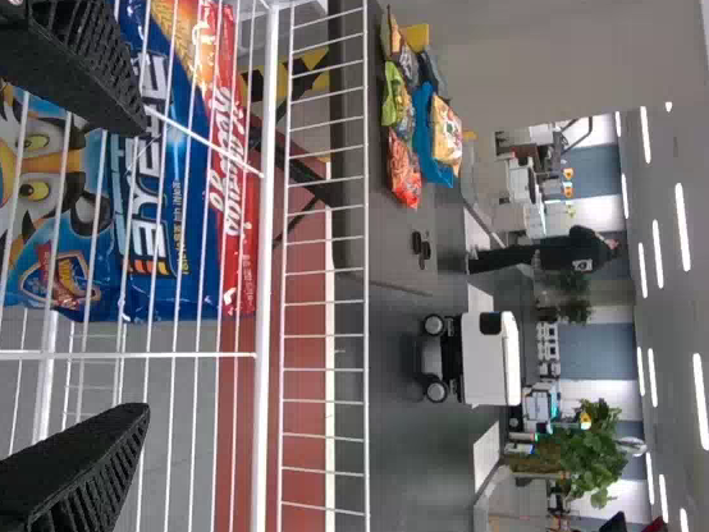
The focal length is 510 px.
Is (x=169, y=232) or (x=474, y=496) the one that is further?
(x=474, y=496)

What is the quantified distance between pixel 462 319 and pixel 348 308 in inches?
55.18

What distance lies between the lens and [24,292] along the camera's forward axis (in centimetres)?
38.7

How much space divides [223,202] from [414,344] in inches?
140.15

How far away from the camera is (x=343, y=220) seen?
1.067m

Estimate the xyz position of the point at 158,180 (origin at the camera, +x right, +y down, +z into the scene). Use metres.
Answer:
(-0.152, -0.066, 0.389)

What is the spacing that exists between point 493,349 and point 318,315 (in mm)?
1859

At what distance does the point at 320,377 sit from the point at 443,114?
1.487 m

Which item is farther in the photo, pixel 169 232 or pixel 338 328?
pixel 338 328

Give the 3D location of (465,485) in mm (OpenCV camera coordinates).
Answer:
(1097, 2186, 4989)

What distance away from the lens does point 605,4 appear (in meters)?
1.438

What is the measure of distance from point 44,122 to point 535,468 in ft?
25.340

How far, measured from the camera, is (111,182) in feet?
1.245

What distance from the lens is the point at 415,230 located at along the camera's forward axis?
1.506 m

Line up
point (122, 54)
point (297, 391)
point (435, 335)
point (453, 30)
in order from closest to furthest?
1. point (122, 54)
2. point (453, 30)
3. point (297, 391)
4. point (435, 335)

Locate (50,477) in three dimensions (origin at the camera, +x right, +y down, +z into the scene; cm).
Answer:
(-6.8, 4.7, 11.1)

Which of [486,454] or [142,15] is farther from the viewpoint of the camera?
[486,454]

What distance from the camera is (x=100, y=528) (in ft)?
0.398

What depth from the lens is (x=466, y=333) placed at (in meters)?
3.937

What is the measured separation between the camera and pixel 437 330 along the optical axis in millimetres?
3993

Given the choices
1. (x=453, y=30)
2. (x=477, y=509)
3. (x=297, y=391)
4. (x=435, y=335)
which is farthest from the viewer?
(x=477, y=509)

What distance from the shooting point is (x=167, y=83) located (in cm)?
38.6

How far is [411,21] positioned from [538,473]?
6.856 metres
